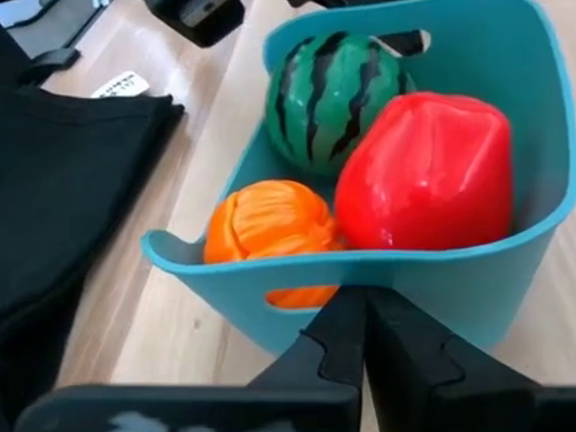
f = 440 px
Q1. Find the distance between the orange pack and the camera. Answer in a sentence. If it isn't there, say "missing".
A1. missing

Q2. Need depth of the surface at (381,309) from the camera. Answer in a sentence.
A2. The surface at (381,309) has a depth from the camera of 8.3 centimeters.

Q3. how far is the orange ball at pixel (270,226) from the surface at (179,43) in real life
Answer in a sentence. If it isn't there, say "missing".
A3. The distance separating the surface at (179,43) and the orange ball at pixel (270,226) is roughly 28.5 centimeters.

Q4. Can the camera see the red tomato right now? (yes/no)
A4. yes

